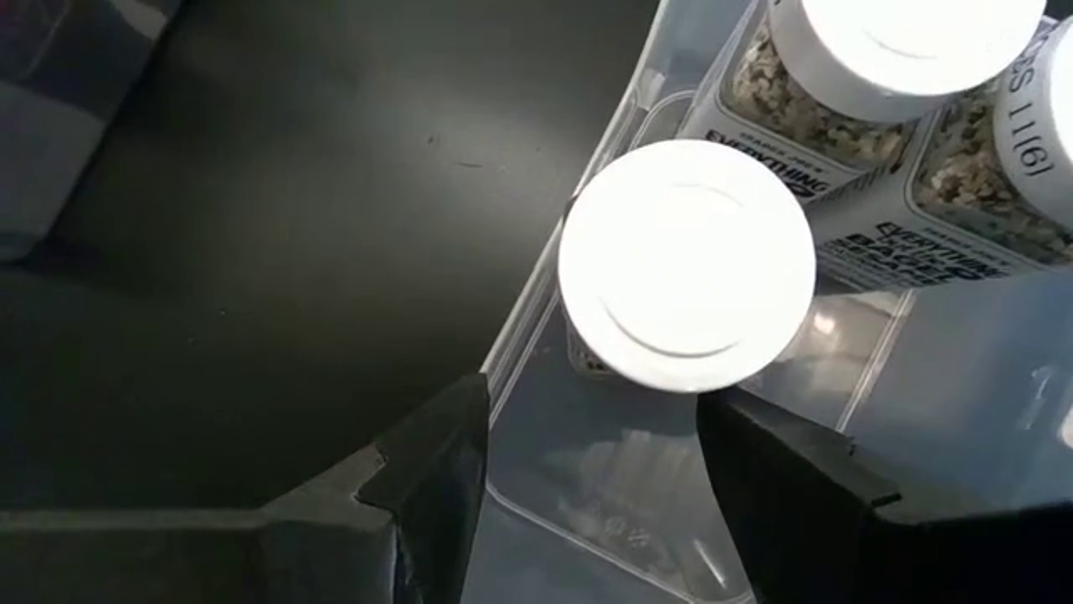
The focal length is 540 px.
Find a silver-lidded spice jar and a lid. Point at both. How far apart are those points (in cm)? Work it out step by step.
Silver-lidded spice jar: at (832, 72), depth ≈ 9.9 cm
Lid: at (688, 257), depth ≈ 9.4 cm
Offset across the image ≈ 4.4 cm
Depth offset = 9.9 − 9.4 = 0.5 cm
Total distance = √(offset across the image² + depth offset²) = √(4.4² + 0.5²) = 4.4 cm
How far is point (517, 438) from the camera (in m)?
0.203
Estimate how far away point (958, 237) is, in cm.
12.9
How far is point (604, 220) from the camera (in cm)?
9.6
